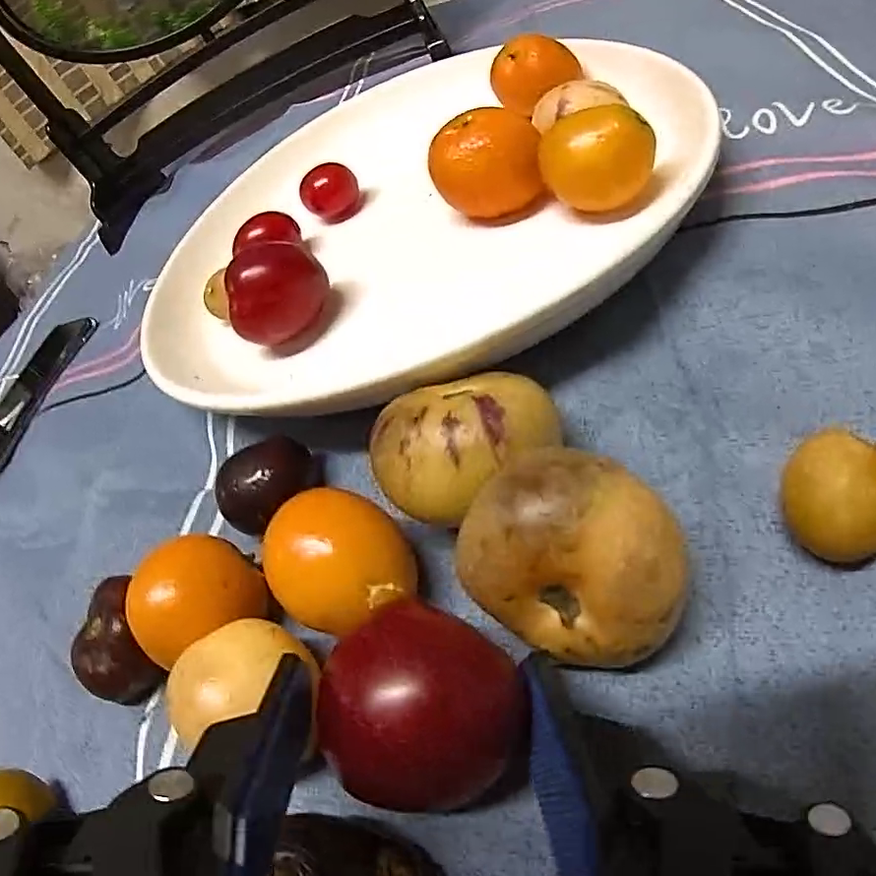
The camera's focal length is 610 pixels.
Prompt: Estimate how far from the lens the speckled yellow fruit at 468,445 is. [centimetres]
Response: 12.4 centimeters

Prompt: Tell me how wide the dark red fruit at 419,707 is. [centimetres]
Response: 3.8 centimeters

